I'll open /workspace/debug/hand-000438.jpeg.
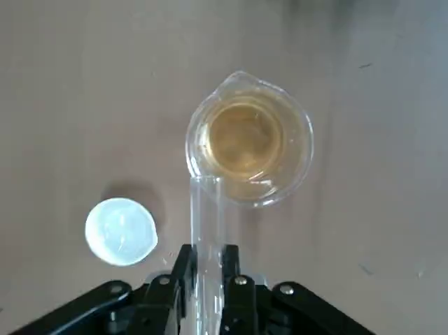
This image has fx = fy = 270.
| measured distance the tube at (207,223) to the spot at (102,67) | 0.180 meters |
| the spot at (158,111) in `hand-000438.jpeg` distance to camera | 0.258 meters |
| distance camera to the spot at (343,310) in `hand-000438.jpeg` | 0.295 meters |
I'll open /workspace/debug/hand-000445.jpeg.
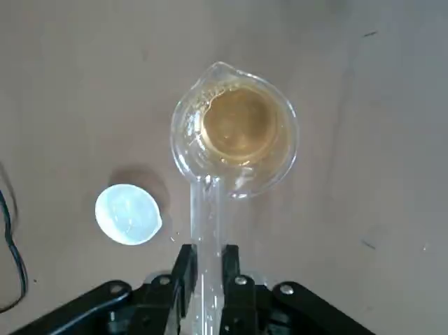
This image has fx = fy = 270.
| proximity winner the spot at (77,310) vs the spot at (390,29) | The spot at (77,310) |
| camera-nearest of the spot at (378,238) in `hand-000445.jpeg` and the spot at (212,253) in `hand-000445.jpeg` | The spot at (212,253) in `hand-000445.jpeg` |
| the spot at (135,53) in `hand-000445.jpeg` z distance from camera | 0.246 meters |
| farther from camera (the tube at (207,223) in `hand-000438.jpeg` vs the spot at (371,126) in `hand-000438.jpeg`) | The spot at (371,126) in `hand-000438.jpeg` |
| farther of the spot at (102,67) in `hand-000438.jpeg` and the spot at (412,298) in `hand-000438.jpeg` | The spot at (412,298) in `hand-000438.jpeg` |
